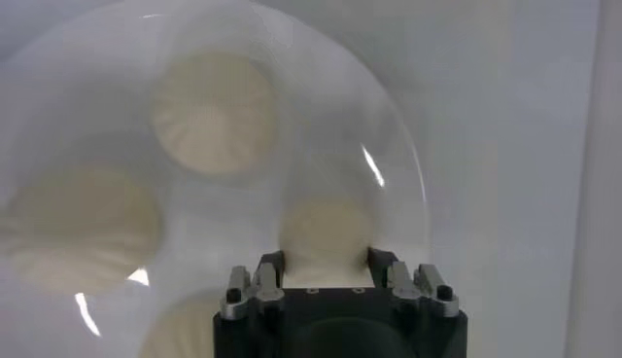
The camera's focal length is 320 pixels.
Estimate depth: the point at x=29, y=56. 18.6 cm
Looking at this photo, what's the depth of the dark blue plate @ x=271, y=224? I can't see the dark blue plate here.
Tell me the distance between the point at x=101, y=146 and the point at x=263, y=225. 12.1 cm
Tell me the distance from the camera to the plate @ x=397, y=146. 24.7 cm
